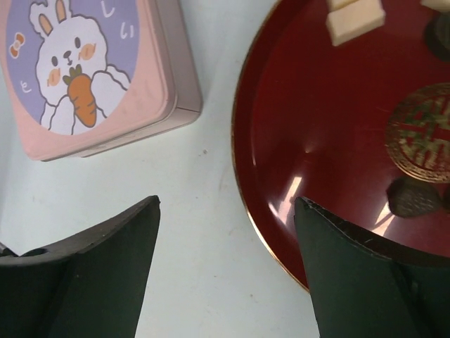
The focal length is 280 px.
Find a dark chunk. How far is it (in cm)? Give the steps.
Position in the image: (415, 197)
Edge pixels: (411, 177), (417, 216)
Size in the image = sqrt((417 - 411)**2 + (216 - 177)**2) = 39 px
Real size ~ 2.8 cm
Distance = focal length * real size / size in the image = 280 * 2.8 / 39 = 20.1 cm
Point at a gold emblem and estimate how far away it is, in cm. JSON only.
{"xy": [422, 134], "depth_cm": 19.5}
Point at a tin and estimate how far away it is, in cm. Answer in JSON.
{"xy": [84, 70], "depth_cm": 23.4}
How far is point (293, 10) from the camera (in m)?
0.210
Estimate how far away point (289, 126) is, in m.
0.229
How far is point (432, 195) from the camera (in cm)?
18.7
